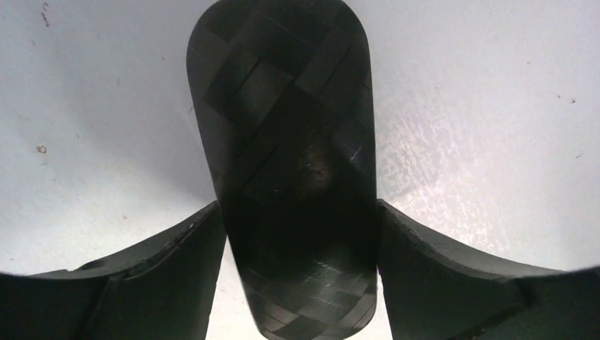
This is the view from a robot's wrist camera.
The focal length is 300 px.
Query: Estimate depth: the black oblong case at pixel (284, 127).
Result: Estimated at 10.1 centimeters.
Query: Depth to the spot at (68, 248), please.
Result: 16.2 centimeters or so.
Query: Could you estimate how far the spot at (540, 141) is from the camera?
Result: The spot at (540, 141) sits about 14.0 centimeters away.
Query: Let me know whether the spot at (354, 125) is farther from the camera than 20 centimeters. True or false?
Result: false
